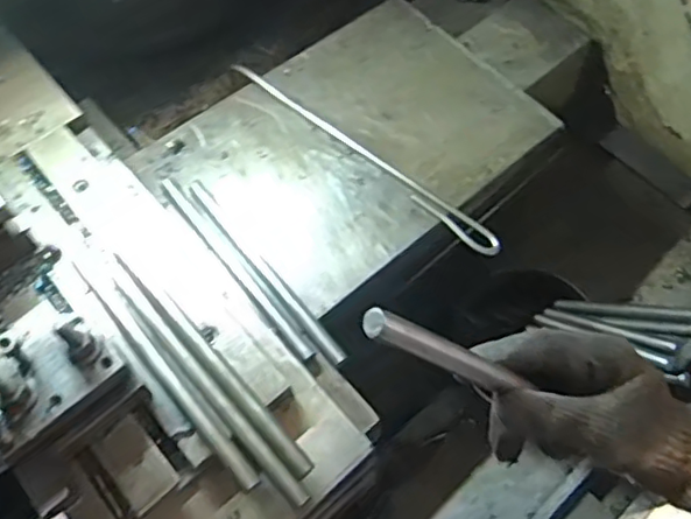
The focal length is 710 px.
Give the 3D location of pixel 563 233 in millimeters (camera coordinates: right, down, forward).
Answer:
(335, -39, 1076)

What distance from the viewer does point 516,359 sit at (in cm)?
41.6

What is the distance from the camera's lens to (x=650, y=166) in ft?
3.277

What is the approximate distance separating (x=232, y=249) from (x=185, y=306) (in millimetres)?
129

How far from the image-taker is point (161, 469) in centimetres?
55.4

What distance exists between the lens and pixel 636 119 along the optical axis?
0.988 metres

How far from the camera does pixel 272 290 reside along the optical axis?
706mm

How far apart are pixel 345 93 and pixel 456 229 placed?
0.224 metres

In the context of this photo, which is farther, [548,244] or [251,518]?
[548,244]

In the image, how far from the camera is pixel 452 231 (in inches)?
29.30

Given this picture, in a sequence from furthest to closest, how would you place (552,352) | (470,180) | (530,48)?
1. (530,48)
2. (470,180)
3. (552,352)

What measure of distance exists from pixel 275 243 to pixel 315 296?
0.073 metres

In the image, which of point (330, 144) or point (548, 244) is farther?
point (548, 244)

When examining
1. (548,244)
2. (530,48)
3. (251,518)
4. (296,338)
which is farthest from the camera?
(548,244)

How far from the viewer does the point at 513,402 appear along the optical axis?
1.326ft

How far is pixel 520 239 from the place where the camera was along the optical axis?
109.3 cm

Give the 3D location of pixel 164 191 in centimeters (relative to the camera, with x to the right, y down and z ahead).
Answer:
(-19.0, -7.2, 76.1)

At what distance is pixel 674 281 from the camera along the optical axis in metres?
0.975

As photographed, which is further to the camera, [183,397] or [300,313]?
[300,313]

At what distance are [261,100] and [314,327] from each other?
297mm

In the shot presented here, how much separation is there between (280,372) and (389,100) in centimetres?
38.8

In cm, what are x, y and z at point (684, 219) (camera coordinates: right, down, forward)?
(48.7, -5.6, 99.2)

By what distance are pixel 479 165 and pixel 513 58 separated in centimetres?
22.3
